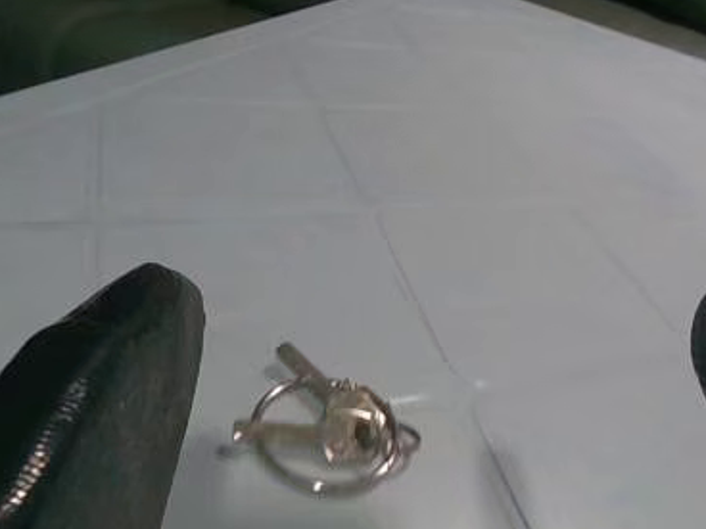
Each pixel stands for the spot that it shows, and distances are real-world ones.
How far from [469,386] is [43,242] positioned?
150 millimetres

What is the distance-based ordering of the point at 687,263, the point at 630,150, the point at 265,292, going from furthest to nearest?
the point at 630,150 → the point at 687,263 → the point at 265,292

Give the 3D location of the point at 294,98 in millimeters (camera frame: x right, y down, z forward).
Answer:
(-32, -90, 428)

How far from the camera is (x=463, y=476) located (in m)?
0.215

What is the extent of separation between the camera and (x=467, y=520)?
0.202 meters

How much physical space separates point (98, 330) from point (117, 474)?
0.045 ft

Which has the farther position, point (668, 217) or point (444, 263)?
point (668, 217)

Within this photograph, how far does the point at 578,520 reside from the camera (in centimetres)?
21.0

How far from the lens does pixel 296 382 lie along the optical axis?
23.1cm

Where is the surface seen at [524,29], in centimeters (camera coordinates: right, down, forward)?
(15.6, -21.3, 69.9)

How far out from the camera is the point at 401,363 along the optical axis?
251 millimetres

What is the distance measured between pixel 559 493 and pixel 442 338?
7.0cm

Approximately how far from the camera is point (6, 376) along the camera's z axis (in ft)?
0.227

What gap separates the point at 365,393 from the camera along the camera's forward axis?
0.231m

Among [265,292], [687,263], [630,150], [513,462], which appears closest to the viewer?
[513,462]

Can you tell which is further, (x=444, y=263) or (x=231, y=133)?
(x=231, y=133)

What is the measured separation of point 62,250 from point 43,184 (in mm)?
45

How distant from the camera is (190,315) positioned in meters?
0.100

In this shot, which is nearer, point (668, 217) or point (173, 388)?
point (173, 388)

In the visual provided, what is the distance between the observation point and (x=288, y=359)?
0.777 feet

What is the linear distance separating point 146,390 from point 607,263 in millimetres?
295

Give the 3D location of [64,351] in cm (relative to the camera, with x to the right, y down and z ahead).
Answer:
(-2.6, 0.8, 7.2)

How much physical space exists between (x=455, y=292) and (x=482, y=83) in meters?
0.273
